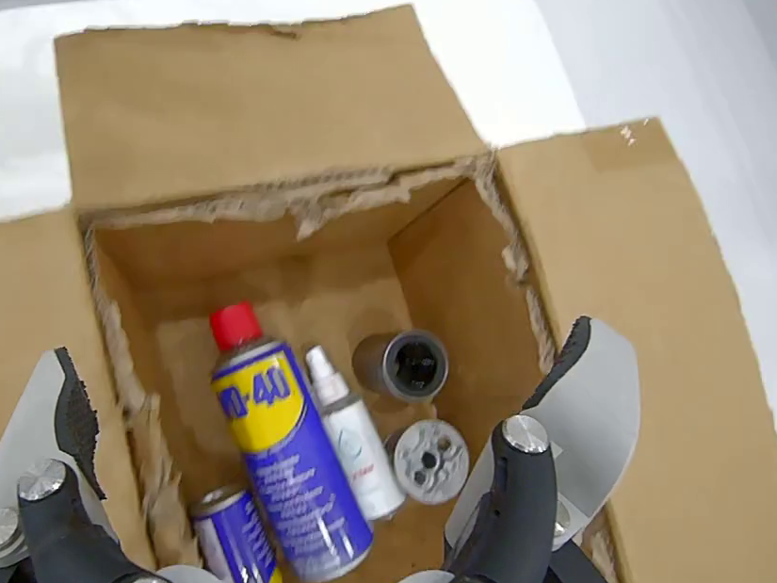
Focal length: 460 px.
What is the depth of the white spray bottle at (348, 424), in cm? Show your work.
Real size ≈ 13.6 cm
Endpoints: (315, 346), (388, 515)
Apparent size = sqrt((388 - 315)^2 + (515 - 346)^2) = 184 px
Depth = focal length * real size / apparent size = 460 * 13.6 / 184 = 34.0 cm
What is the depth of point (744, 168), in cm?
147.0
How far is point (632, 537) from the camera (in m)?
0.236
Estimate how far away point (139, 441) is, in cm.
20.4
